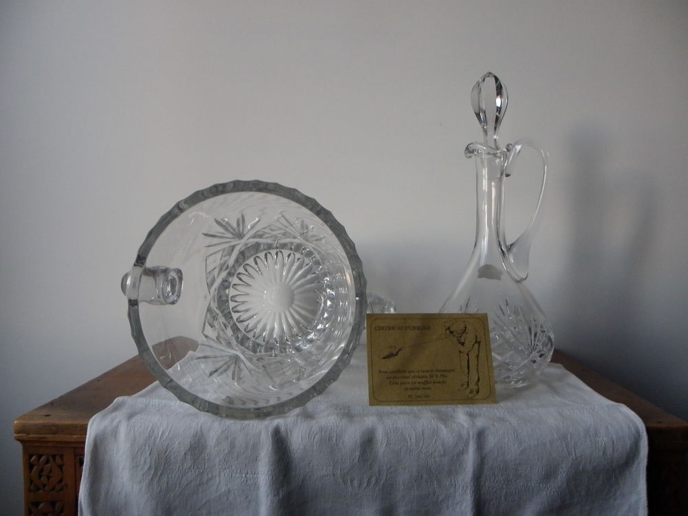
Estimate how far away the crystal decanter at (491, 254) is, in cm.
55.5
